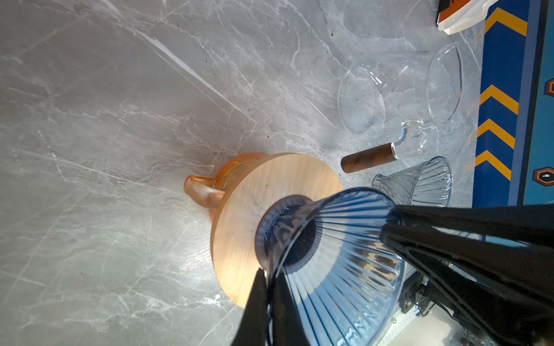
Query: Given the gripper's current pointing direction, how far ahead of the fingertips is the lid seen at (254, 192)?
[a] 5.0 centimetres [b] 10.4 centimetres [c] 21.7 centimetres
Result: a
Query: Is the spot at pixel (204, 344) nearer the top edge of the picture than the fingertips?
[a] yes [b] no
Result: b
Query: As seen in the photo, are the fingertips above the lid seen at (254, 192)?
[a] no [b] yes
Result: a
